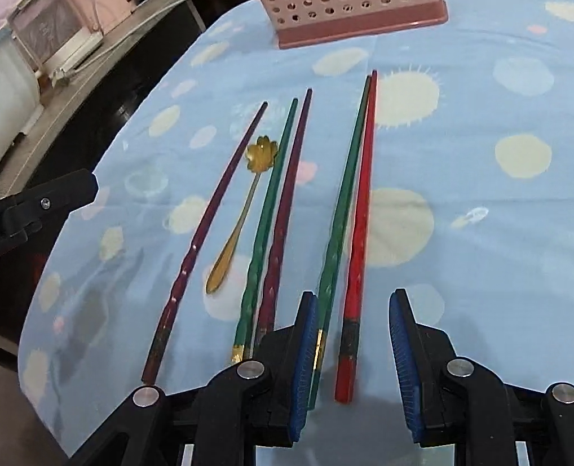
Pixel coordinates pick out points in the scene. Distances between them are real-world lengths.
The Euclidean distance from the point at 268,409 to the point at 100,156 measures 766 millimetres.
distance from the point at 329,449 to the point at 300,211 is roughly 135 millimetres
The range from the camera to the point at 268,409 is 73 millimetres.
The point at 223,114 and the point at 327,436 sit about 280 millimetres from each other.
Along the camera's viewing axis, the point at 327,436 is 138 millimetres out.
